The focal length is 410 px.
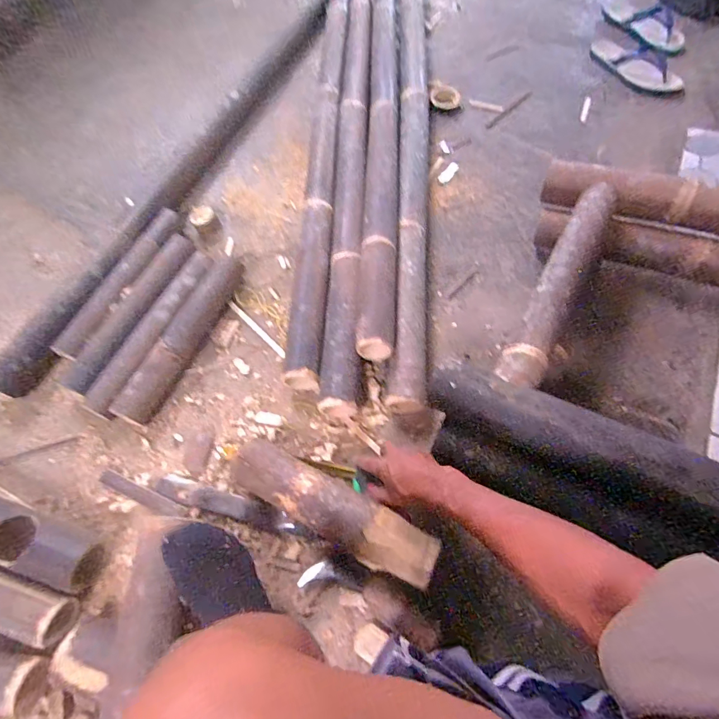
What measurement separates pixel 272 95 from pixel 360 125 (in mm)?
356

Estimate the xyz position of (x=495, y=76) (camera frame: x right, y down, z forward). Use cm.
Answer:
(37.5, -78.1, 113.6)

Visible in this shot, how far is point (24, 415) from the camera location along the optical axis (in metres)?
0.725

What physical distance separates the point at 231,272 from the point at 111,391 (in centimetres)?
31.4

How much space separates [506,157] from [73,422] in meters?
1.114

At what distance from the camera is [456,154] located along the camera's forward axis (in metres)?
1.018

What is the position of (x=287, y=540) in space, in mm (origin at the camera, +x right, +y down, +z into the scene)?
(-113, 283, 646)

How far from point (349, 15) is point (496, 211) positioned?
778 mm

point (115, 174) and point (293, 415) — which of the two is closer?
point (293, 415)

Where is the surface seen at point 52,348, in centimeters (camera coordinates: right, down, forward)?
(-56.2, -2.0, 75.5)

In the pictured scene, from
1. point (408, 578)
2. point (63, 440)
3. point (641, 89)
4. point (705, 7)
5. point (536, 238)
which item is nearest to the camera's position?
point (408, 578)

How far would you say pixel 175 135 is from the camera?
1.124m

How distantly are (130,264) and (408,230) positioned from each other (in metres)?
0.559

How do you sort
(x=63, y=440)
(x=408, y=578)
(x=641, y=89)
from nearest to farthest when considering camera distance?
1. (x=408, y=578)
2. (x=63, y=440)
3. (x=641, y=89)

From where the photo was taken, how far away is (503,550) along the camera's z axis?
0.415 metres

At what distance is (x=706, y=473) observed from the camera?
50.1cm

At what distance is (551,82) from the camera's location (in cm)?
112.8

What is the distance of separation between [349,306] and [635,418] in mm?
544

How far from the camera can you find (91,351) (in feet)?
2.439

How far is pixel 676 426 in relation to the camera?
0.702 m

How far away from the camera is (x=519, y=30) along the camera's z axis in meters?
1.199

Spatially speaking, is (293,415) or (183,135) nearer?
(293,415)
